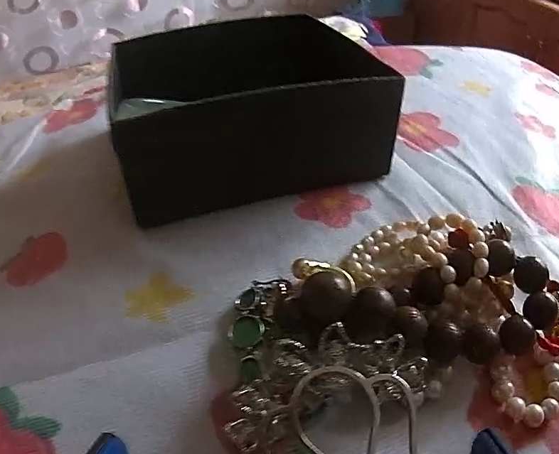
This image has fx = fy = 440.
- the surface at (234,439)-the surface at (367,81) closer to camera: The surface at (234,439)
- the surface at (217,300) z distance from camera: 16.1 centimeters
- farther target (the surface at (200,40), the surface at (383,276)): The surface at (200,40)
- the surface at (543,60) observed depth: 121.5 centimeters
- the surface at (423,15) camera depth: 169.7 centimeters
